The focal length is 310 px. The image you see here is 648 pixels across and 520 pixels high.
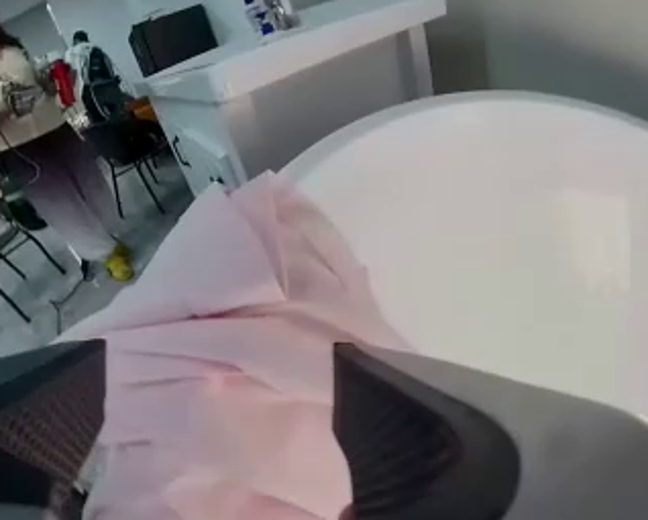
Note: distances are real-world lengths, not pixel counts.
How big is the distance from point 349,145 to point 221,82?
0.560 feet

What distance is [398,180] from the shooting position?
331 mm

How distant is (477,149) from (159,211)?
182.3 centimetres

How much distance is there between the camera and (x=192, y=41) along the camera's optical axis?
3.988ft

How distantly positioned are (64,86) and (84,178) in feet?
1.491

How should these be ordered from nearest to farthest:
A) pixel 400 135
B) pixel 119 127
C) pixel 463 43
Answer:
pixel 400 135, pixel 463 43, pixel 119 127

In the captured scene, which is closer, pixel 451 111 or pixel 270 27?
pixel 451 111

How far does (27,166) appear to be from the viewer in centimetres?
82.7

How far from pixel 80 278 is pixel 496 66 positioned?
1.940 meters

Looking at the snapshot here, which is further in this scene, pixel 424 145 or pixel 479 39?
pixel 479 39

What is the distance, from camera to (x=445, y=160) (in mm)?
348

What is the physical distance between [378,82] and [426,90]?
133 millimetres

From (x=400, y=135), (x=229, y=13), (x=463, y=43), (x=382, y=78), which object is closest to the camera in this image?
(x=400, y=135)

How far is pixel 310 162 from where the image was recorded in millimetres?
298

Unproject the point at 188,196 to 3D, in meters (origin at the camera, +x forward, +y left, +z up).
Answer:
(1.791, 0.851, 0.391)

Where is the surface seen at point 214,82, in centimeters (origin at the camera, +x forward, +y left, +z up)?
(30.7, 12.0, 20.9)

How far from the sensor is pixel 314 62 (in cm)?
37.2

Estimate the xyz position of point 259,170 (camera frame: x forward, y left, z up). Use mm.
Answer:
(440, 92, 133)

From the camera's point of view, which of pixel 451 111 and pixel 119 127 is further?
pixel 119 127

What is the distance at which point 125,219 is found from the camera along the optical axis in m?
1.758

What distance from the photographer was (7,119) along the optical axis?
2.157ft

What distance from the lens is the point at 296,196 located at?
10.23 inches

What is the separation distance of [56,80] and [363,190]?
1201 millimetres
